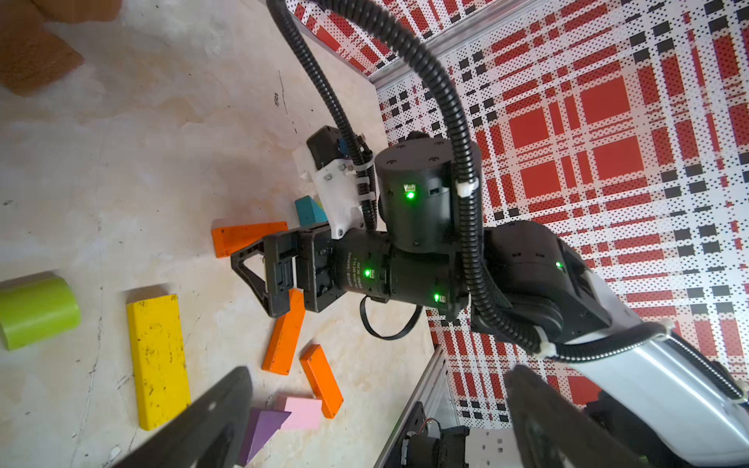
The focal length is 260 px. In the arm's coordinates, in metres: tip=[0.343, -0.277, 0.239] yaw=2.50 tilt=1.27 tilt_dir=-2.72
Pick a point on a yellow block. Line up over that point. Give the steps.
Yellow block: at (162, 389)
Spot straight below the gripper: (137, 386)
Offset right in the image ≈ 0.015 m
Offset up in the image ≈ -0.001 m
Image right, in the arm's axes = (cos(yaw), sin(yaw)) = (cos(2.50), sin(2.50)) = (-0.801, 0.598)
Image up, in the arm's axes = (-sin(yaw), cos(yaw)) = (-0.598, -0.801)
Move = offset right * image right + offset up * image up = 0.015 * (-0.801, 0.598) + (-0.001) * (-0.598, -0.801) = (-0.011, 0.010) m
Goal = tip + move = (0.343, -0.277) + (-0.011, 0.010) = (0.332, -0.267) m
Length of the move = sqrt((-0.011)^2 + 0.010^2) = 0.015 m
Lined up before moving (within 0.02 m)? 0.015 < 0.02, so yes
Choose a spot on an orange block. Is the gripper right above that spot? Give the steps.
Orange block: at (316, 366)
Spot straight below the gripper: (137, 386)
Offset right in the image ≈ 0.181 m
Offset up in the image ≈ 0.023 m
Image right, in the arm's axes = (cos(yaw), sin(yaw)) = (cos(2.50), sin(2.50)) = (-0.801, 0.598)
Image up, in the arm's axes = (-sin(yaw), cos(yaw)) = (-0.598, -0.801)
Move = offset right * image right + offset up * image up = 0.181 * (-0.801, 0.598) + 0.023 * (-0.598, -0.801) = (-0.159, 0.090) m
Goal = tip + move = (0.343, -0.277) + (-0.159, 0.090) = (0.184, -0.187) m
Length of the move = sqrt((-0.159)^2 + 0.090^2) = 0.183 m
Lined up (within 0.02 m)? 0.183 >= 0.02, so no
